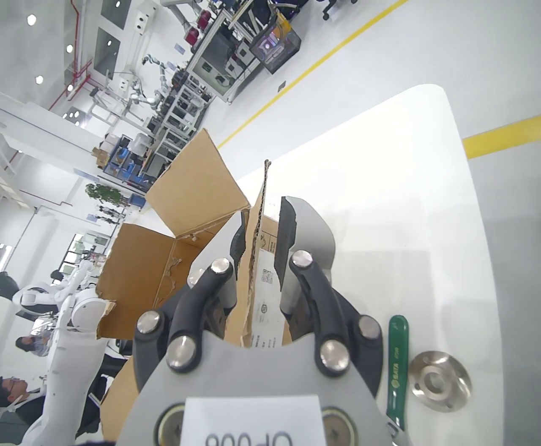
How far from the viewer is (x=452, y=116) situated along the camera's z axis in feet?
0.899

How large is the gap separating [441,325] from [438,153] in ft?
0.728

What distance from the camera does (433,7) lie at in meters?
1.142

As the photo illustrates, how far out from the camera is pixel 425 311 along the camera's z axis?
218 millimetres

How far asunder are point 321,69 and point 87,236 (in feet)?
25.488

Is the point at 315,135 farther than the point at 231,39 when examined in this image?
No

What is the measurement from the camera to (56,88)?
582.6cm

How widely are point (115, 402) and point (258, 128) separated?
245.9 cm

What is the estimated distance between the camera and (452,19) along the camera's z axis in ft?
3.306

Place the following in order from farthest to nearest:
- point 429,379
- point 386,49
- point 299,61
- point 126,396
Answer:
point 299,61 → point 386,49 → point 126,396 → point 429,379

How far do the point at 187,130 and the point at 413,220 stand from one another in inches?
216.35

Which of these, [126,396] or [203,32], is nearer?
[126,396]

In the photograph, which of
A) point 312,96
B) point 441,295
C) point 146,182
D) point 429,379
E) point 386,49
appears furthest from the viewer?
point 146,182

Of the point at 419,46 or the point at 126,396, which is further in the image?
the point at 419,46

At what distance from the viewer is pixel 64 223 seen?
231.54 inches

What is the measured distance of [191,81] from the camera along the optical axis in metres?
4.762

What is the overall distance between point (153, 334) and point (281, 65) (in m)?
3.191

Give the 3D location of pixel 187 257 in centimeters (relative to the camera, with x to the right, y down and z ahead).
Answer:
(-19.1, 11.1, 49.2)

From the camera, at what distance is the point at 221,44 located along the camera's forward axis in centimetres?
315.4

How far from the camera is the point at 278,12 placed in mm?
2260

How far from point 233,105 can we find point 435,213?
3.827 m

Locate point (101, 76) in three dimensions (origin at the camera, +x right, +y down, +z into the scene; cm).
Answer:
(-509.2, -421.6, 592.5)

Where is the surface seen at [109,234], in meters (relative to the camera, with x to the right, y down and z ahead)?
(-5.112, 0.729, 6.506)
